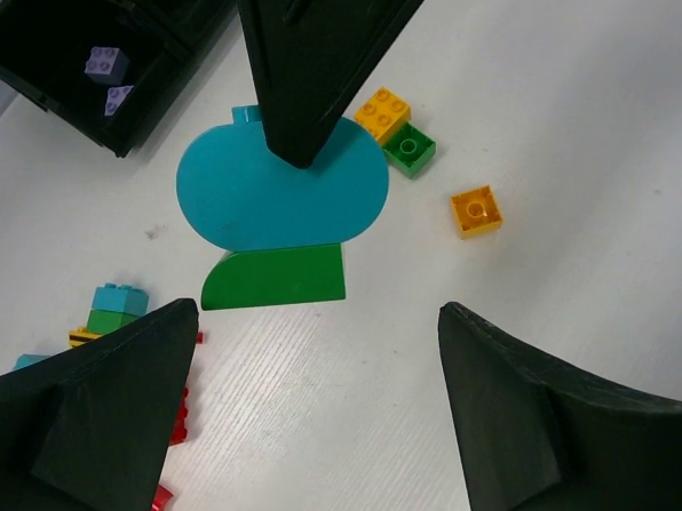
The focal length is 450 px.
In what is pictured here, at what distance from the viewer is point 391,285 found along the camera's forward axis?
0.359m

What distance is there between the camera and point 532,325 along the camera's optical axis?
333 millimetres

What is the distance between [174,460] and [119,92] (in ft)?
1.142

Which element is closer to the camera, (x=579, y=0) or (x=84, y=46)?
(x=579, y=0)

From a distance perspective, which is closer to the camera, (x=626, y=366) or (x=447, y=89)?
(x=626, y=366)

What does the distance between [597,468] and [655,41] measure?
0.435 meters

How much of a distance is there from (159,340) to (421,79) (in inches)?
14.11

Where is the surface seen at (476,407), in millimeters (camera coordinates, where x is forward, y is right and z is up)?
(110, 33, -37)

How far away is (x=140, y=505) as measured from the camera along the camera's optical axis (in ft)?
0.347

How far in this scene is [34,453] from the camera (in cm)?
6.8

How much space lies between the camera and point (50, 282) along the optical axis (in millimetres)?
418

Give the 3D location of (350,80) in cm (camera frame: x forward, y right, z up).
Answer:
(11.2, 0.2, 4.4)

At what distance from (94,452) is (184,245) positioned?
1.098ft

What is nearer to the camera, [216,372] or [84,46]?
[216,372]

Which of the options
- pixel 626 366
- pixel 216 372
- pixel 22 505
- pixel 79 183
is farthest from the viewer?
pixel 79 183

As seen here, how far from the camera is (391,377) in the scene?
34.1 centimetres

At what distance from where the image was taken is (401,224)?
371 millimetres

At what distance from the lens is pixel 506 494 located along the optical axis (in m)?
0.091

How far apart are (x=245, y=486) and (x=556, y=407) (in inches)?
12.86

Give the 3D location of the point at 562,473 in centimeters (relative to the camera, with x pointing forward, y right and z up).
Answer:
(6.9, 3.4, -3.4)

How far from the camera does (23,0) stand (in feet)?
1.391

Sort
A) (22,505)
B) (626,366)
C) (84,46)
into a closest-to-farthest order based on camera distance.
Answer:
(22,505) < (626,366) < (84,46)

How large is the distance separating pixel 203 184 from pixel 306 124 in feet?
0.118
